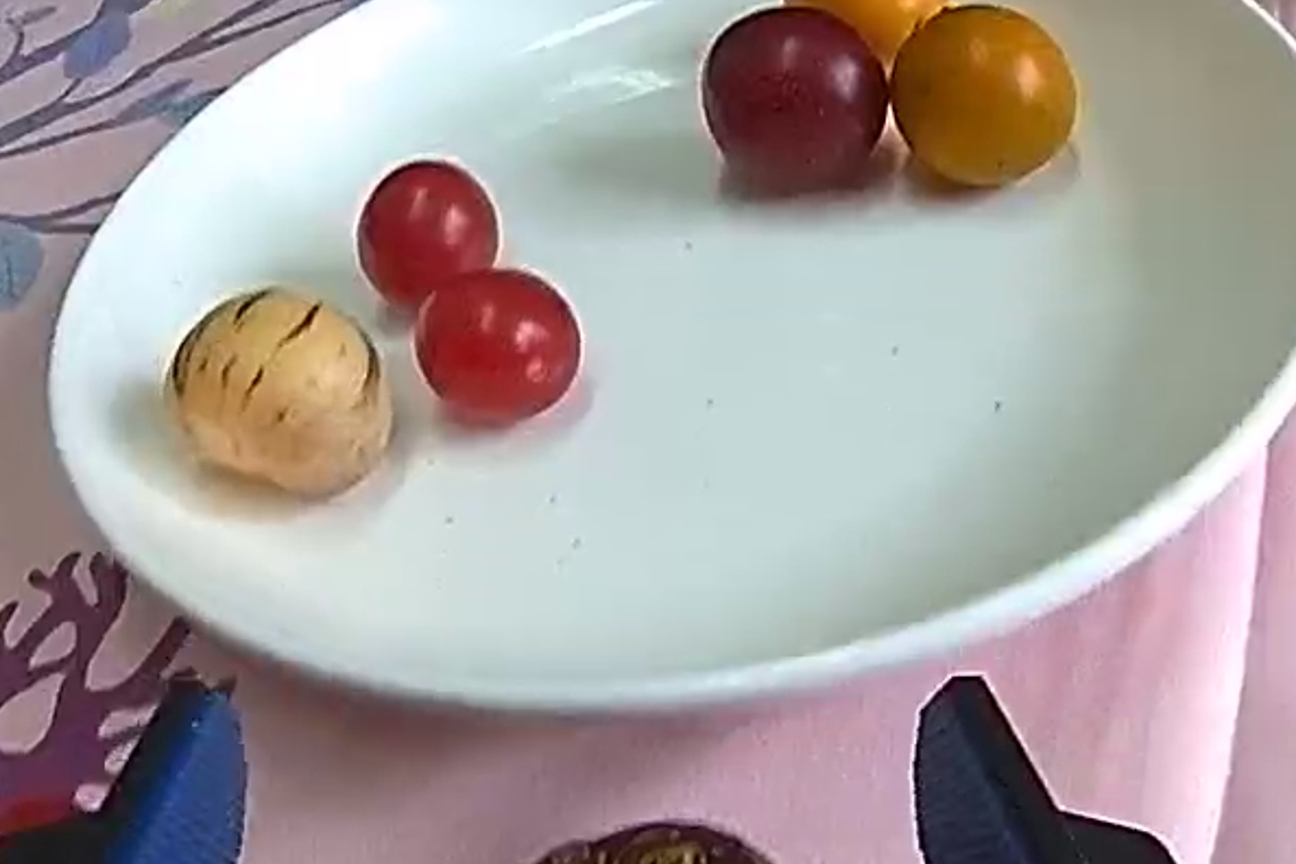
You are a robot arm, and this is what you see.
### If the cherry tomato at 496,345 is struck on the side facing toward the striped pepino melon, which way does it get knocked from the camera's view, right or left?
Right

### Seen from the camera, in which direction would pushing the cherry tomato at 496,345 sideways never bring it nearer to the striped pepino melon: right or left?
Right

